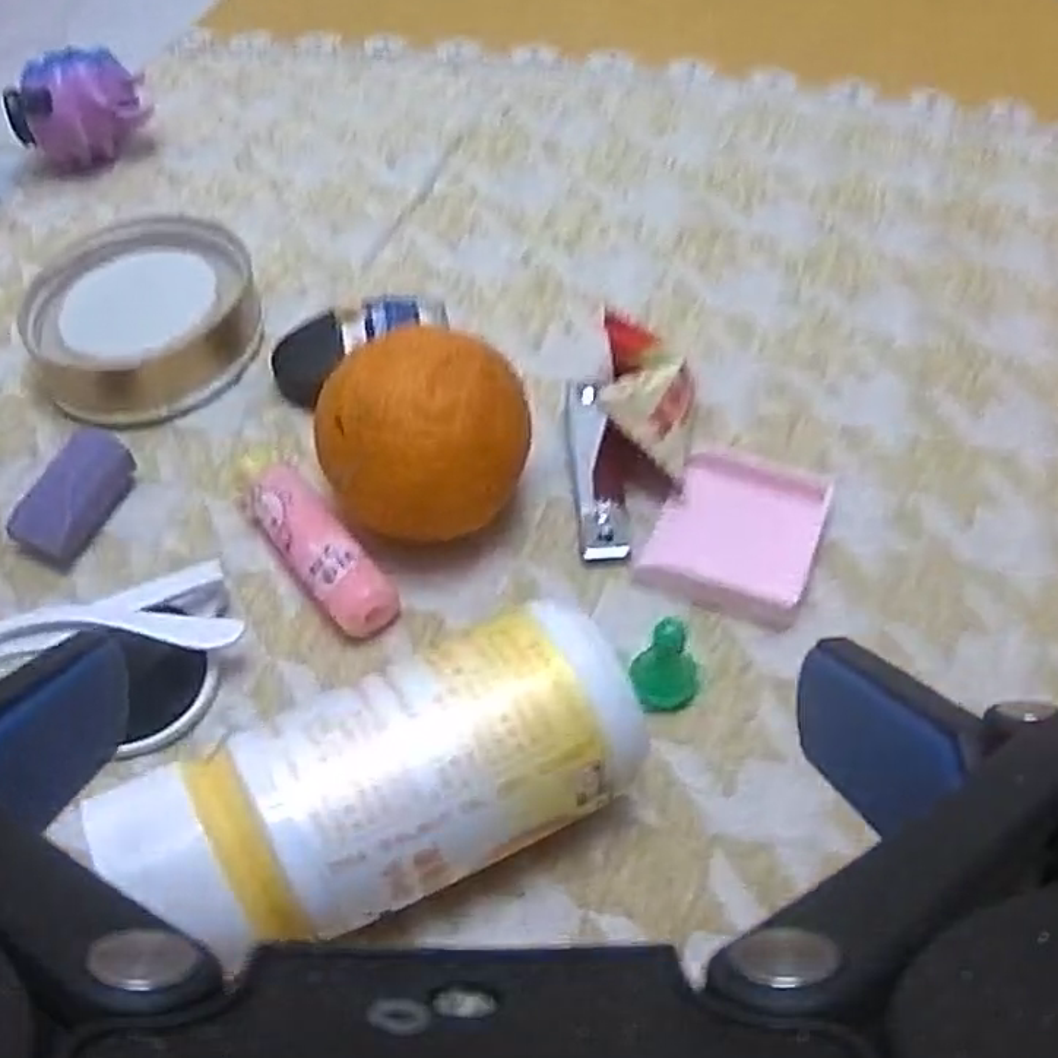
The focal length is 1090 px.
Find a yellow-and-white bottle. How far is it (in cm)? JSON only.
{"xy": [376, 792], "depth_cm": 18.6}
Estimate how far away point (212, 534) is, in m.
0.288
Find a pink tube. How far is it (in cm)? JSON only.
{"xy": [325, 551], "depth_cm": 26.1}
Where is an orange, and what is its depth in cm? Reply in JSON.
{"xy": [423, 434], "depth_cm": 24.9}
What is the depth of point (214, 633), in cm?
24.6
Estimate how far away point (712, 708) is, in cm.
24.1
